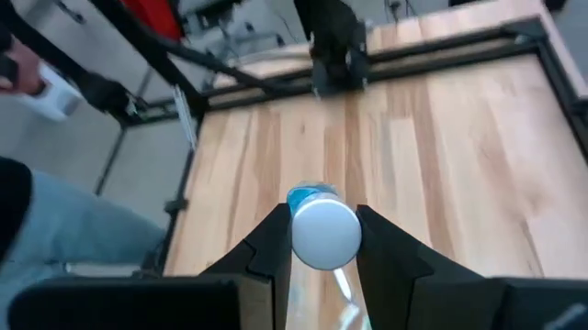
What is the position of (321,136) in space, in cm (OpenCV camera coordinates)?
(5.6, -6.4, 62.2)

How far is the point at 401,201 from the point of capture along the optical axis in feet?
1.649

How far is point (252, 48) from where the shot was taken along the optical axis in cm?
217.9

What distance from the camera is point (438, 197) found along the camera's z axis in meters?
0.486

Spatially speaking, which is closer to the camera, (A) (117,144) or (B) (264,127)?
(B) (264,127)

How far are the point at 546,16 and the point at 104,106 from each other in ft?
3.284

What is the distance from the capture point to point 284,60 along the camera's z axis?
773mm

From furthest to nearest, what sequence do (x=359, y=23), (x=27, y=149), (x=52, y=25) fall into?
(x=52, y=25) > (x=27, y=149) > (x=359, y=23)

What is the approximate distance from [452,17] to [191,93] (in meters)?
0.619

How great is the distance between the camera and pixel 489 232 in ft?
1.433

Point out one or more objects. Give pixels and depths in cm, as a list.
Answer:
- white cap (323, 235): 9.0 cm

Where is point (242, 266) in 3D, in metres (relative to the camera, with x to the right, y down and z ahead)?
(-0.011, 0.021, 0.063)

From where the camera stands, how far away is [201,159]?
2.308 ft

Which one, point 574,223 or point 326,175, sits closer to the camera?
point 574,223

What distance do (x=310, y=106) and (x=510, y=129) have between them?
0.378 m

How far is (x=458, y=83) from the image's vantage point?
1.884 feet

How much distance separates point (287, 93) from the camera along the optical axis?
69.7 cm

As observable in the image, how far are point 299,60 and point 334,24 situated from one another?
0.227m
